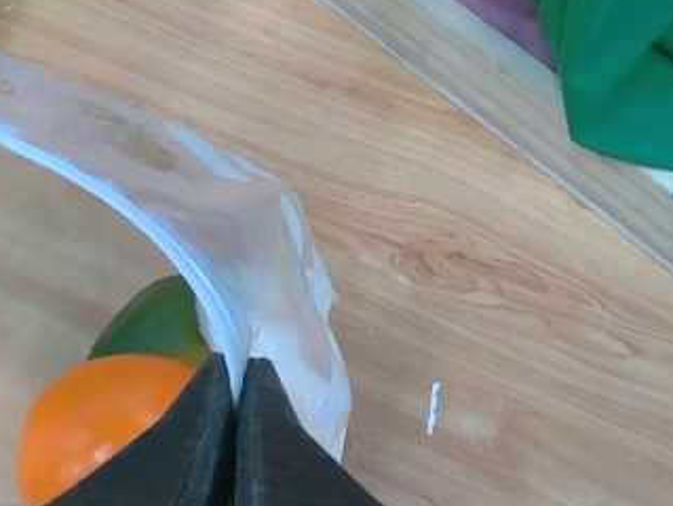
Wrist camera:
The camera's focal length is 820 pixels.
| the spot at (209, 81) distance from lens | 454 millimeters |
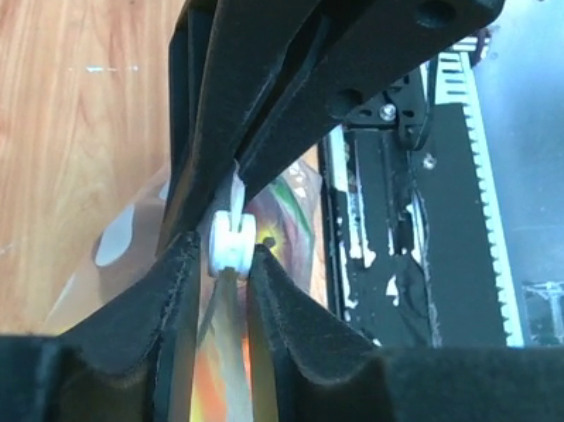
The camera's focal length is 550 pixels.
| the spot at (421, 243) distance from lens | 431 millimeters |
